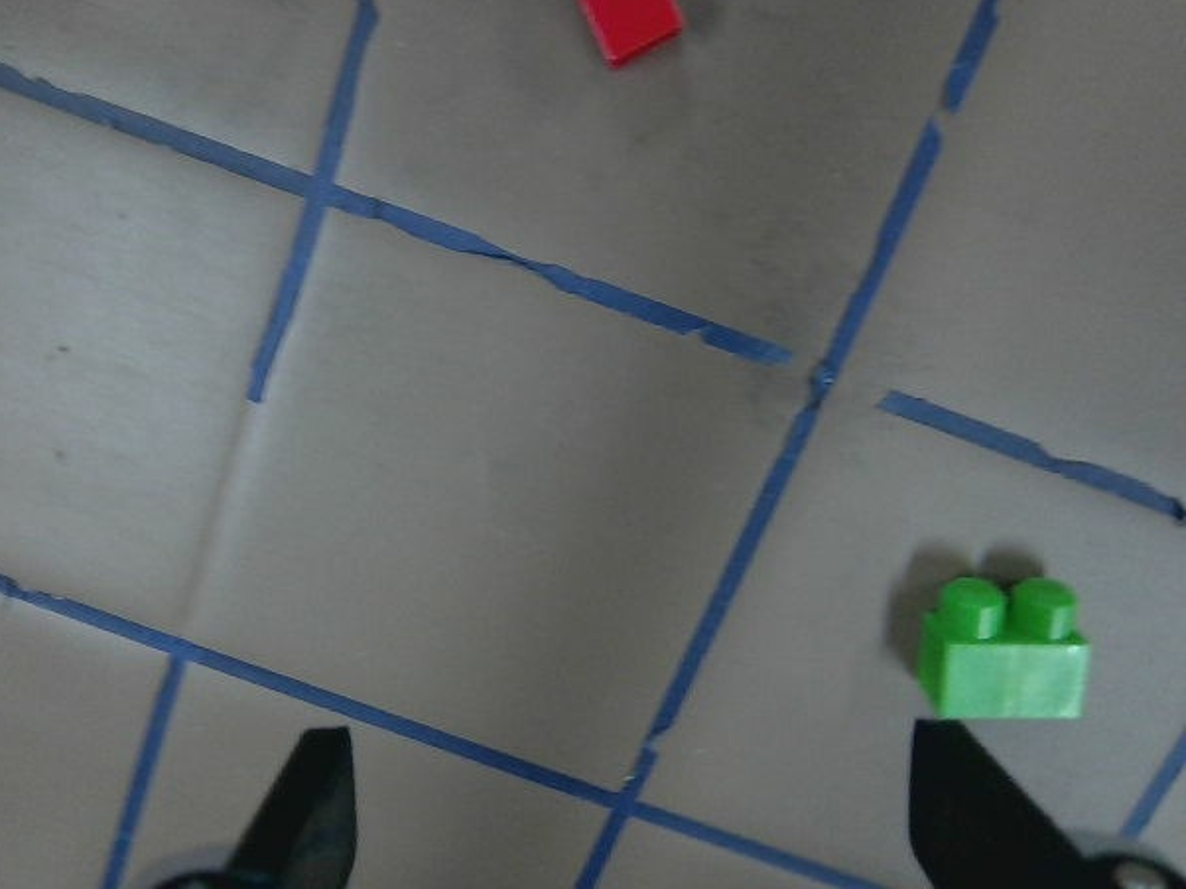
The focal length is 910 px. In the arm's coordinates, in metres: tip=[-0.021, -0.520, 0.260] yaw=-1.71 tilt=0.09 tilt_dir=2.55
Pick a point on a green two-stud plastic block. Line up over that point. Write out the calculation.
Green two-stud plastic block: pixel (999, 657)
Going straight down, the gripper lands at: (613, 438)
Offset right in the picture ≈ 0.167 m
Offset up in the picture ≈ -0.096 m
Picture right, in the arm's axes = (cos(yaw), sin(yaw)) = (cos(-1.71), sin(-1.71)) = (-0.139, -0.990)
Picture up, in the arm's axes = (-sin(yaw), cos(yaw)) = (0.990, -0.139)
Move = offset right × picture right + offset up × picture up = 0.167 × (-0.139, -0.990) + (-0.096) × (0.990, -0.139) = (-0.118, -0.152) m
Goal = tip + move = (-0.021, -0.520) + (-0.118, -0.152) = (-0.139, -0.672) m
Distance to move = √((-0.118)² + (-0.152)²) = 0.192 m
Lined up before the move (within 0.02 m)? 0.192 ≥ 0.02, so no
